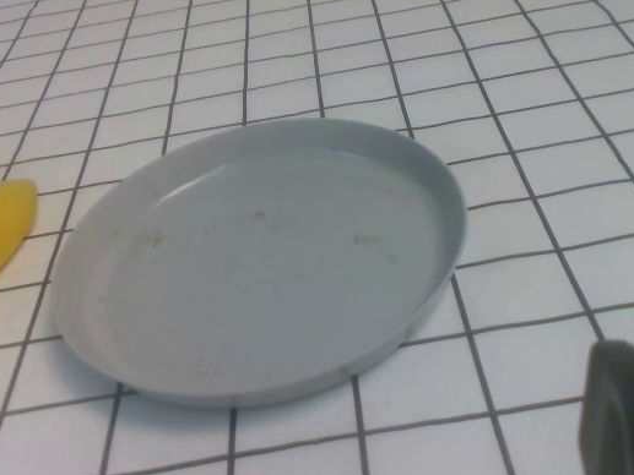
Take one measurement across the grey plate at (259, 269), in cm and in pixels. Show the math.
True size ≈ 18.8 cm
Edges: (53, 320), (466, 210)
Apparent size = √((466 - 53)² + (320 - 210)²) = 427 px
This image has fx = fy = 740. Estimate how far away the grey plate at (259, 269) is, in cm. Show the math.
Depth = focal length × true size / apparent size = 740 × 18.8 / 427 = 32.6 cm
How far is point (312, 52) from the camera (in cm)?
52.3
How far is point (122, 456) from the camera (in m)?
0.28
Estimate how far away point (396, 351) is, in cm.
30.1
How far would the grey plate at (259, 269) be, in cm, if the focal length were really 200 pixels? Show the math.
Depth = focal length × true size / apparent size = 200 × 18.8 / 427 = 8.8 cm
